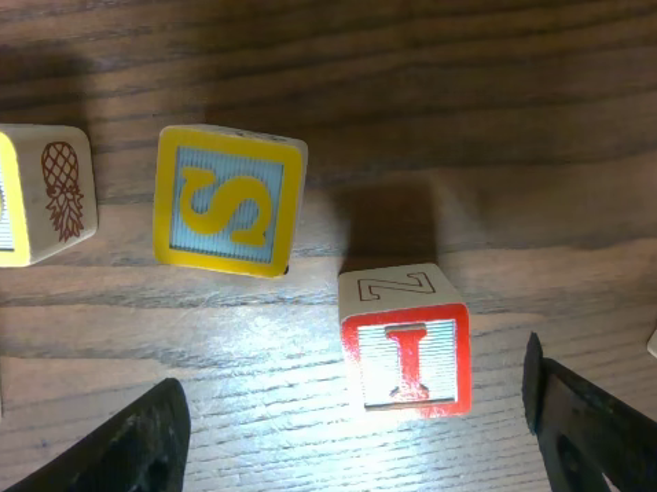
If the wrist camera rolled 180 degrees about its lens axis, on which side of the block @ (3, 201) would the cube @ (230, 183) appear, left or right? Left.
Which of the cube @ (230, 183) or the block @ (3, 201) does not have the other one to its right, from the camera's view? The cube.
